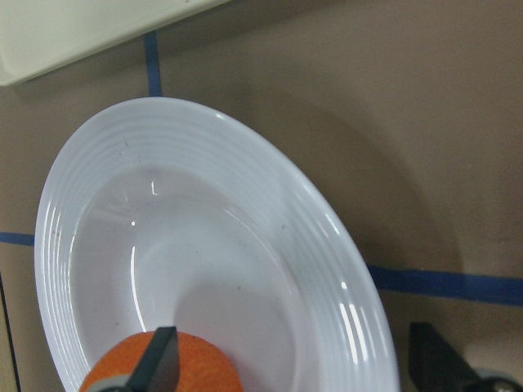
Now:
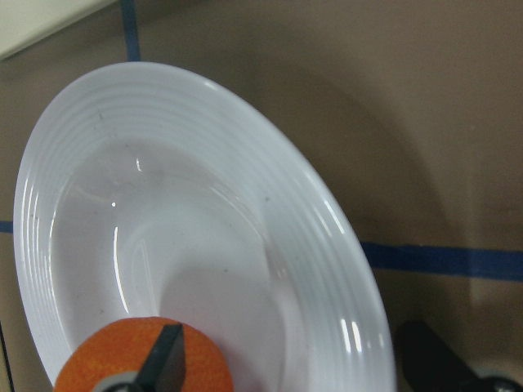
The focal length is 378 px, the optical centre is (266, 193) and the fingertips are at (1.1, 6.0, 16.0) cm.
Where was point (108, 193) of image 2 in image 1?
[127, 212]
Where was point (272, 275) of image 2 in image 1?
[284, 293]
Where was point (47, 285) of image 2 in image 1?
[66, 298]
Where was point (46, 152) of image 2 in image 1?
[70, 174]
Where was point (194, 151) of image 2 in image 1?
[213, 178]
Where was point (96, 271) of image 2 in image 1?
[112, 285]
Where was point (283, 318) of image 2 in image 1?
[293, 333]
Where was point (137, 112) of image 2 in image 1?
[161, 142]
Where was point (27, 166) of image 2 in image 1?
[51, 186]
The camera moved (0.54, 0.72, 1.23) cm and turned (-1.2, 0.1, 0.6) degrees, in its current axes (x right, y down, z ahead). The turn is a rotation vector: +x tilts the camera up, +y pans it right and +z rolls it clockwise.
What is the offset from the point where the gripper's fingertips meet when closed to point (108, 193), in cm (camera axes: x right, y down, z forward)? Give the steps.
Same point in image 1: (127, 212)
Lens distortion: small
With the camera's turn undone = (127, 212) rotated by (1.2, -0.1, -0.6) degrees = (127, 206)
Disparity in x = 127 - 108 = 19 px
Pixels from centre = 127 - 266 = -139 px
Depth = (focal length · move right - pixels from centre · move ahead) / disparity = (378 · 0.54 - (-139) · 1.23) / 19 = (204.12 - (-170.97)) / 19 = 375.09 / 19 = 19.7 cm
Right of the camera = (x - centre x) · depth / focal length = (108 - 266) · 19.7 / 378 = -8.2 cm
Down from the camera = (y - centre y) · depth / focal length = (193 - 193) · 19.7 / 378 = 0.0 cm
From the fingertips = (right, down, depth) - fingertips = (-8.2, 0.0, 19.7) - (1.1, 6.0, 16.0) = (-9.3, -6.0, 3.7) cm
Between the fingers? no
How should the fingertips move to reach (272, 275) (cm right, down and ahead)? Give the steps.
Same point in image 1: (284, 293)
Lens distortion: small
With the camera's turn undone = (284, 293) rotated by (1.2, -0.1, -0.6) degrees = (284, 284)
Disparity in x = 284 - 272 = 12 px
Pixels from centre = 284 - 266 = 18 px
Depth = (focal length · move right - pixels from centre · move ahead) / disparity = (378 · 0.54 - 18 · 1.23) / 12 = (204.12 - 22.14) / 12 = 181.98 / 12 = 15.2 cm
Right of the camera = (x - centre x) · depth / focal length = (272 - 266) · 15.2 / 378 = 0.2 cm
Down from the camera = (y - centre y) · depth / focal length = (275 - 193) · 15.2 / 378 = 3.3 cm
From the fingertips = (right, down, depth) - fingertips = (0.2, 3.3, 15.2) - (1.1, 6.0, 16.0) = (-0.9, -2.7, -0.8) cm
Between the fingers? no
